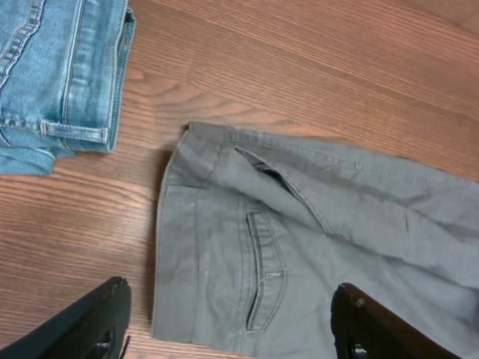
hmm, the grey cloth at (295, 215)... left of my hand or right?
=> Right
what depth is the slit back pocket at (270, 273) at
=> 346 millimeters
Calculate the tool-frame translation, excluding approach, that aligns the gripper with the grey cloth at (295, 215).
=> Right 71 millimeters, down 128 millimeters
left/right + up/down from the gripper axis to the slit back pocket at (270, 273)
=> Right 40 millimeters, down 170 millimeters
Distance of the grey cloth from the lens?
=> 371 millimeters
